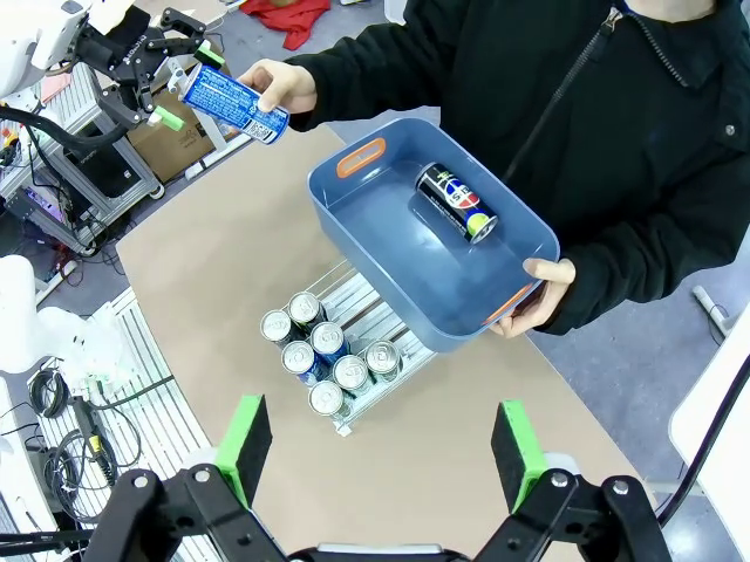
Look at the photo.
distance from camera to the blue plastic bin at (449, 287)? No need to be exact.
0.54 meters
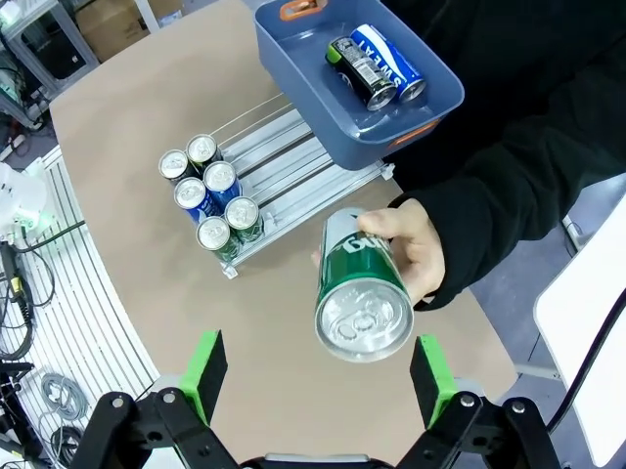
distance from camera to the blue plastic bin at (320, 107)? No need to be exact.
0.41 meters
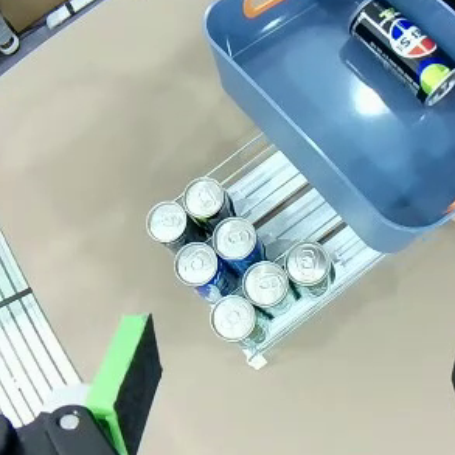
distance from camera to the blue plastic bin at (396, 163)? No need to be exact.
0.53 meters
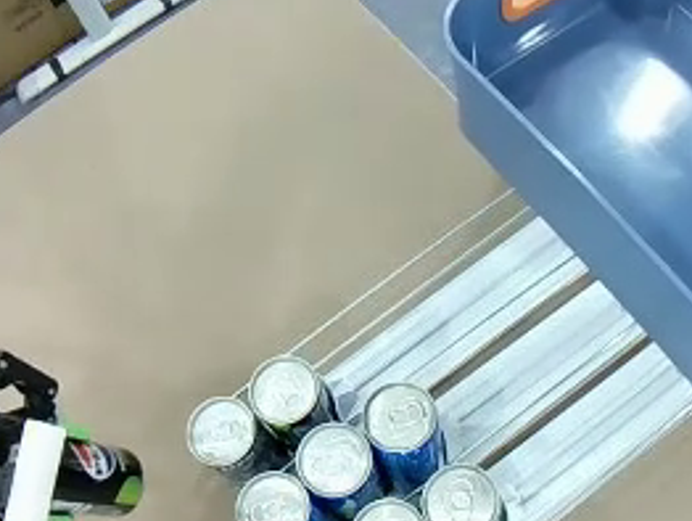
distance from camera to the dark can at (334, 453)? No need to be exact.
0.64 meters
